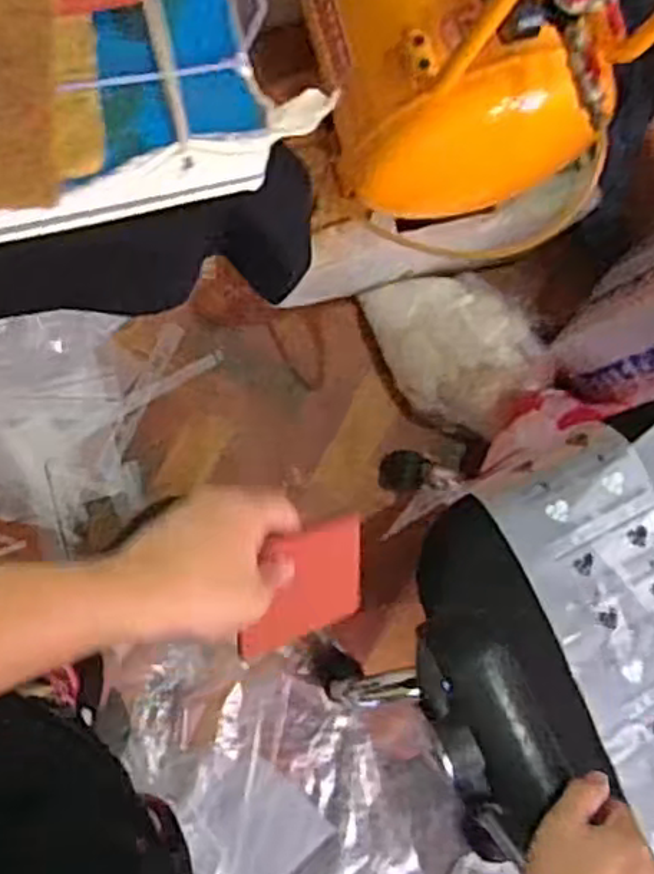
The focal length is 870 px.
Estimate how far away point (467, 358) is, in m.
1.329
